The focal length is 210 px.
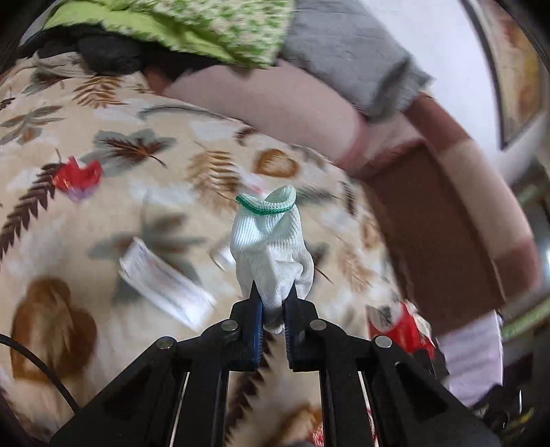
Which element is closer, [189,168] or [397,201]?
[189,168]

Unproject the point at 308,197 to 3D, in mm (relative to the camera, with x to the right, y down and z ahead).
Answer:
(85, -77, 508)

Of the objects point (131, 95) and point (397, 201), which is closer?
point (131, 95)

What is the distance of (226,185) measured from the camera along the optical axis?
371 mm

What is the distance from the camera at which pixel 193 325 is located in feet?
0.697

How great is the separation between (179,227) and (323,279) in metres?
0.277

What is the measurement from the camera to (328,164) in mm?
692

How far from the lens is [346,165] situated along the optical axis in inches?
30.19

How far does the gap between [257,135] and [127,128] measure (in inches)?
13.31

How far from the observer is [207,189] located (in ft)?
1.119

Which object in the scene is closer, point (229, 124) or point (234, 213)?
point (234, 213)

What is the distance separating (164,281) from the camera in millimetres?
216

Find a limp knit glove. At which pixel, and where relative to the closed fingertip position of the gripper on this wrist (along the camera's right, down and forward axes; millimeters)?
[272, 251], offset (-1, -22, -13)

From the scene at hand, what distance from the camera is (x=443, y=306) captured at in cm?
50.1

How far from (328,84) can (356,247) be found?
556mm

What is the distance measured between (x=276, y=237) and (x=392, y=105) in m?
0.826

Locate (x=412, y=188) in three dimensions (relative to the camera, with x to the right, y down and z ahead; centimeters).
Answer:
(55.8, -16.3, 71.0)

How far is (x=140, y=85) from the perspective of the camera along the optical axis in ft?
1.170
